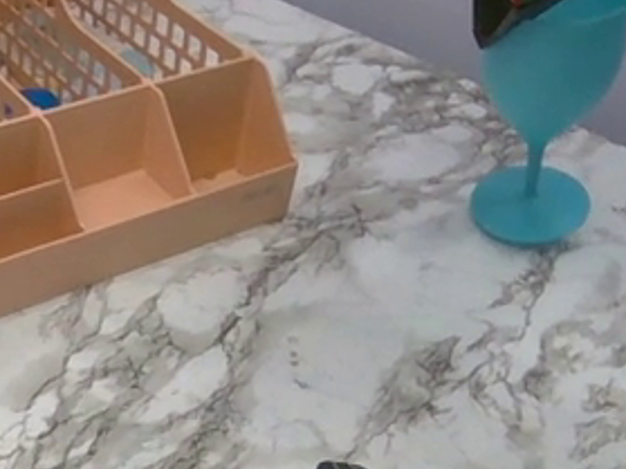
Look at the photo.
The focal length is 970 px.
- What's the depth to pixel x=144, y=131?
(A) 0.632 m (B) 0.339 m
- A
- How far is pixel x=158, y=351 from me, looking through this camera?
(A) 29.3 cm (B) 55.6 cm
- B
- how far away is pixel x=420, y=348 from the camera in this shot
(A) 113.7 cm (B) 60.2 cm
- B
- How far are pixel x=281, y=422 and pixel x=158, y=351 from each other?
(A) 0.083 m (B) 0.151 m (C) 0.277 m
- A
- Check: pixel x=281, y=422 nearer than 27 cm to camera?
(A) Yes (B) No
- B
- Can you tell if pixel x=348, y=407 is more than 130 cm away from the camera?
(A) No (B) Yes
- A
